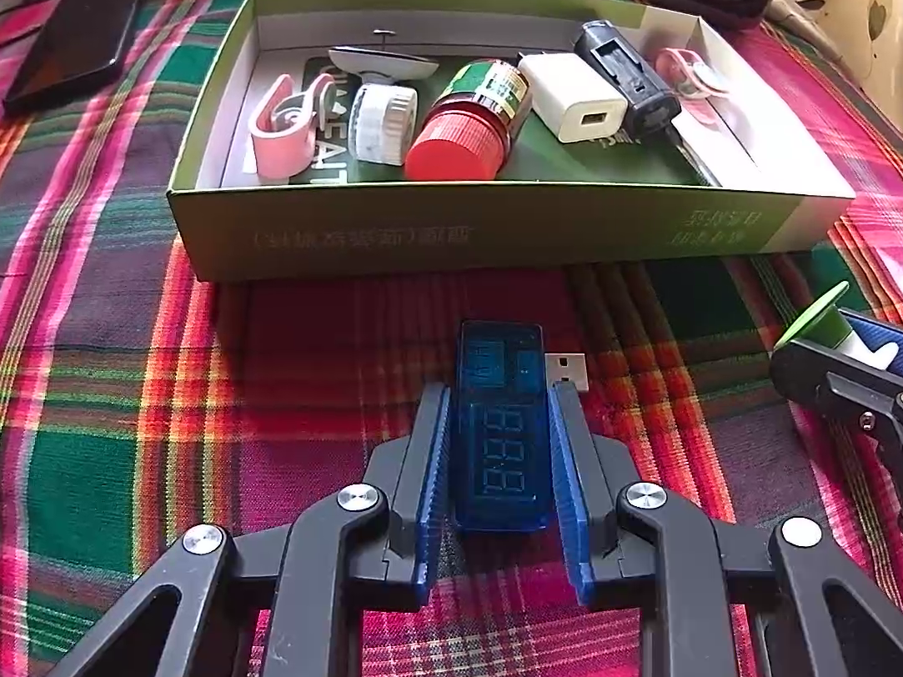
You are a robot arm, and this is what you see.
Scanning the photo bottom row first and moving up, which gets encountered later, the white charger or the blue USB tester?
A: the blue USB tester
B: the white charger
B
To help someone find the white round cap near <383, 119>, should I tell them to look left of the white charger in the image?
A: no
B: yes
B
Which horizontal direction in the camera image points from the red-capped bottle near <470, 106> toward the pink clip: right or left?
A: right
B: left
B
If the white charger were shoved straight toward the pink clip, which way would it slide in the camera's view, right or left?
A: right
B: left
B
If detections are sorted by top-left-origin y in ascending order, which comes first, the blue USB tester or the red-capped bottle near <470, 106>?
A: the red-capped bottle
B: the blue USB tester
A
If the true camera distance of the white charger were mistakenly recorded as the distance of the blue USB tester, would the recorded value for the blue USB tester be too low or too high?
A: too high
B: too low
A
